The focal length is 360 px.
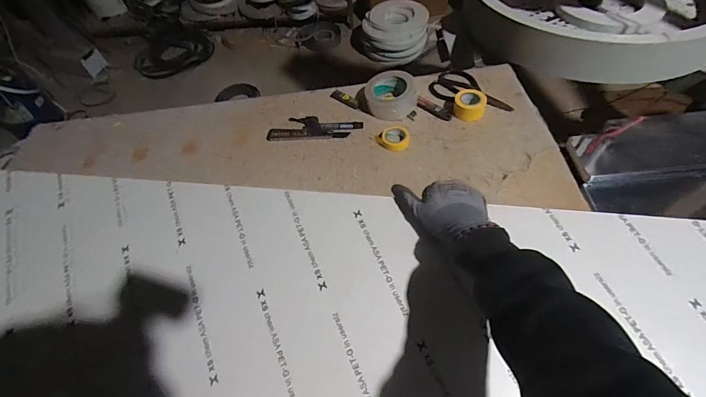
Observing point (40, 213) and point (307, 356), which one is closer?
point (307, 356)

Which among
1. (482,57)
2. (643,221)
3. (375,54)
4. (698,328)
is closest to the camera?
(698,328)

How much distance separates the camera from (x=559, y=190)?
2.138ft

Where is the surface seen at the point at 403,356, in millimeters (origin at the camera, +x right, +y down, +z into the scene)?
(67, 207, 470)

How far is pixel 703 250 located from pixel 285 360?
1.979 feet

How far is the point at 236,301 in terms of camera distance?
510mm

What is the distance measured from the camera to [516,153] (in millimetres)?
712

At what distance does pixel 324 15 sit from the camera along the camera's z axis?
2536 millimetres

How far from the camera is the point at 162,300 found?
0.520 meters

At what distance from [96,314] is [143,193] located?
0.641ft

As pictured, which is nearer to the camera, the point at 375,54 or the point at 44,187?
the point at 44,187

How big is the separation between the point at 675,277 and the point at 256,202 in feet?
2.021

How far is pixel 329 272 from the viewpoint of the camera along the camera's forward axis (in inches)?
20.65

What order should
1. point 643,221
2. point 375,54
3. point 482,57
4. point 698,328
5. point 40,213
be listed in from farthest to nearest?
point 375,54
point 482,57
point 40,213
point 643,221
point 698,328

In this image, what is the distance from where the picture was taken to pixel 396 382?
0.458 metres

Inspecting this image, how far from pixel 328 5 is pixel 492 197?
2.359m

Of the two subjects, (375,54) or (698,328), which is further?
(375,54)

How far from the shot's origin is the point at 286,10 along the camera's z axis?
2.553m

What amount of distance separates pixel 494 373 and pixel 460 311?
3.26 inches

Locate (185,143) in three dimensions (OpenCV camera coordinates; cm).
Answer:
(-39.0, -12.8, 83.2)

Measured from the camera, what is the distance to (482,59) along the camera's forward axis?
41.66 inches

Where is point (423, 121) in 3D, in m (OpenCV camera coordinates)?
(0.156, -0.169, 0.789)

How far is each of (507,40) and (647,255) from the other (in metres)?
0.708
